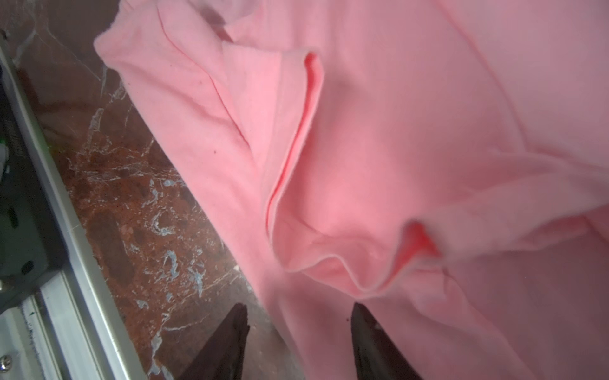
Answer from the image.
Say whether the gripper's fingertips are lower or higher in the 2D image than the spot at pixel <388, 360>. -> The gripper's fingertips are higher in the 2D image.
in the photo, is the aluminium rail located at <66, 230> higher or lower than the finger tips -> In the photo, the aluminium rail located at <66, 230> appears higher than the finger tips.
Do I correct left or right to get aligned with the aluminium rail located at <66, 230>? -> Left, I think.
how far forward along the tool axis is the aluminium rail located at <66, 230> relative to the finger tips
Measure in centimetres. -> About 6.2 cm along the axis.
